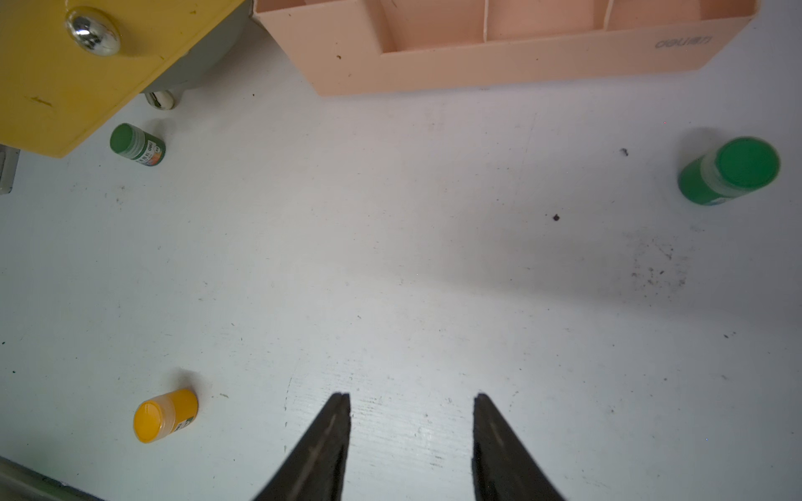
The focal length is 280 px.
Input: How much farther forward along the gripper's pointing direction is the green lid at pixel column 121, row 140 than the fingertips?
Output: ~251 mm
Input: How much farther forward along the gripper's pointing direction is the orange can than the fingertips?
Output: ~95 mm
Input: Is the orange can positioned to the left or right of the gripper in this frame?
Output: left
Input: Is it a move to the right to line the TCP up with the green lid at pixel column 121, row 140?
Output: no
Input: Camera frame question: should the TCP go up or down to point at the green lid at pixel column 121, row 140?
Output: up
